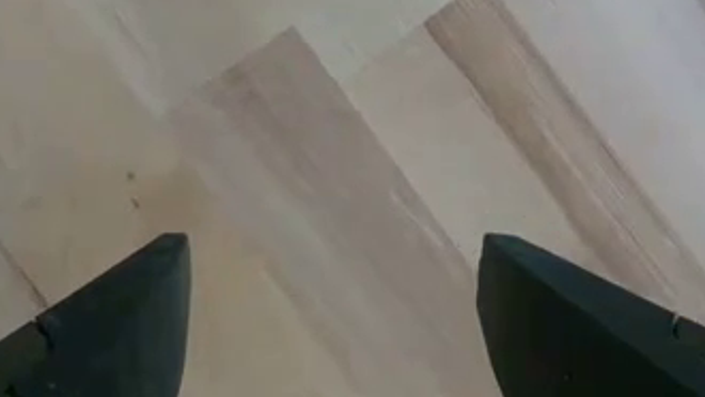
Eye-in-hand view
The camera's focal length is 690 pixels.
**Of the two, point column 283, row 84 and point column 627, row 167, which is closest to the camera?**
point column 283, row 84

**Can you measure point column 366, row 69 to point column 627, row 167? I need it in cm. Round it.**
8 cm

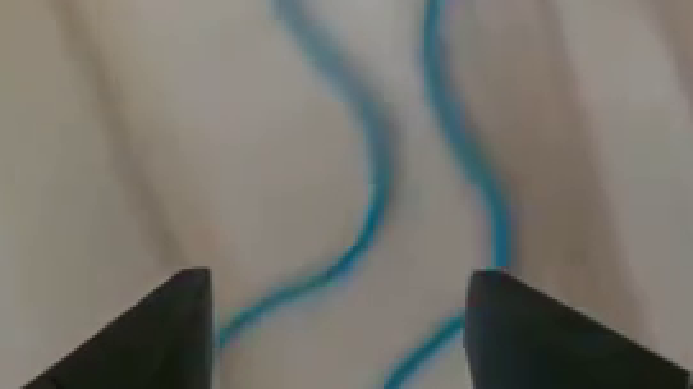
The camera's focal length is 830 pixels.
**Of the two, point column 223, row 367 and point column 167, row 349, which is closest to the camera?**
point column 167, row 349

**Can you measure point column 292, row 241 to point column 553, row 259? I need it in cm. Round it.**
5 cm

